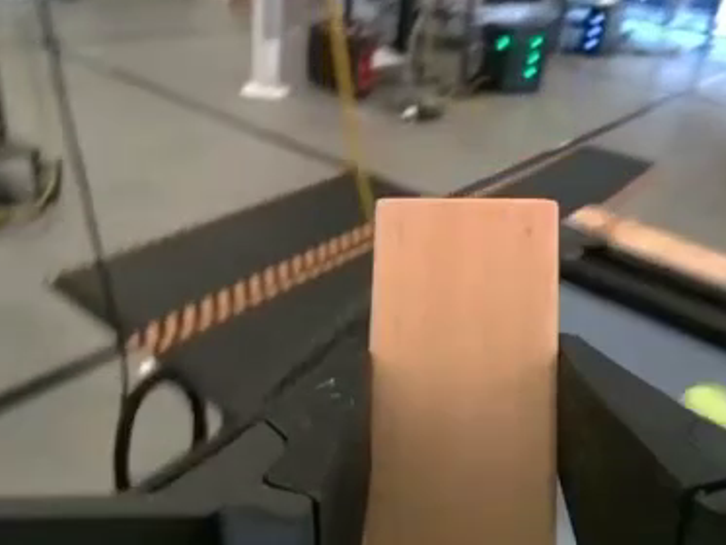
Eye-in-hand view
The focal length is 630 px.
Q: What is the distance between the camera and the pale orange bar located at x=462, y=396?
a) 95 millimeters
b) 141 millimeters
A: a
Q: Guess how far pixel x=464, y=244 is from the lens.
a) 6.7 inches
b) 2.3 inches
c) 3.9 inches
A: c
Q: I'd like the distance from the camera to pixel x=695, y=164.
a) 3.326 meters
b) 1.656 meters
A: a
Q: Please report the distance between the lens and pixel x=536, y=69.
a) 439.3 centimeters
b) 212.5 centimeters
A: a
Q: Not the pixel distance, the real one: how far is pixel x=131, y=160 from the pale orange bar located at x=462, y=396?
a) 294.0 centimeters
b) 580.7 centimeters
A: a
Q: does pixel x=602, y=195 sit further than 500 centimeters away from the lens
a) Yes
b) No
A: b
